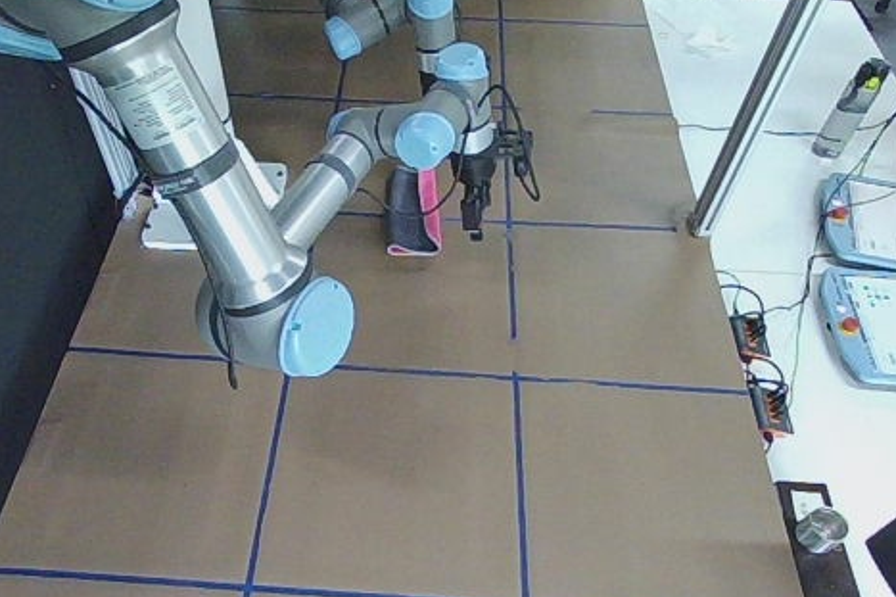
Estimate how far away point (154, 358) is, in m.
1.263
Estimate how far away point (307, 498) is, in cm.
110.7
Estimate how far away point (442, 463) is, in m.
1.141
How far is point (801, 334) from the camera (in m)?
1.420
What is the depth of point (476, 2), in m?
1.988
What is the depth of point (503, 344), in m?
1.285
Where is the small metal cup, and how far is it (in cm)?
(816, 530), 108.3 cm
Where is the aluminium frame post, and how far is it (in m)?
(754, 133), 1.223 m
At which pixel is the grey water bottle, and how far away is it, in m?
(860, 93), 1.650 m
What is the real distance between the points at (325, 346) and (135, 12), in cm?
37.5
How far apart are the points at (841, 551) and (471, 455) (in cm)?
58.6
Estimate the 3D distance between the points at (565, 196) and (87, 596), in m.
1.189
